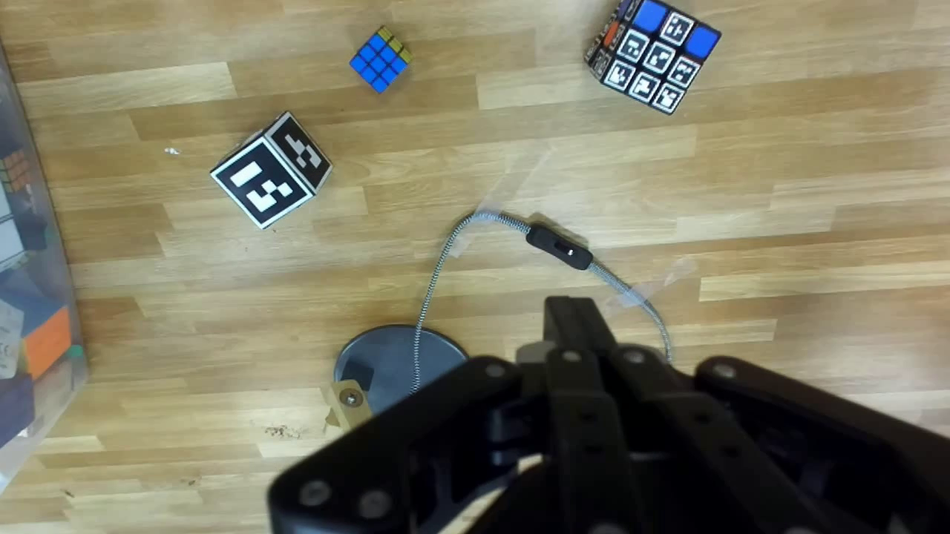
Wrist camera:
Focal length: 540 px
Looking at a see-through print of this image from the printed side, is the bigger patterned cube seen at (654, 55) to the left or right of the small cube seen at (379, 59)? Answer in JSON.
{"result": "right"}
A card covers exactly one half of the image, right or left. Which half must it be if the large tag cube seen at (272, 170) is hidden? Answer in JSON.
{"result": "left"}
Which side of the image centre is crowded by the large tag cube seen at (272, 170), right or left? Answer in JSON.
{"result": "left"}
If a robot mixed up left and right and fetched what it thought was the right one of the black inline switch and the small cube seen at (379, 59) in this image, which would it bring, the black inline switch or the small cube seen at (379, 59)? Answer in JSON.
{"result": "the small cube"}
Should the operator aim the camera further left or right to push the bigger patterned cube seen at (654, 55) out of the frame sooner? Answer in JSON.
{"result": "left"}
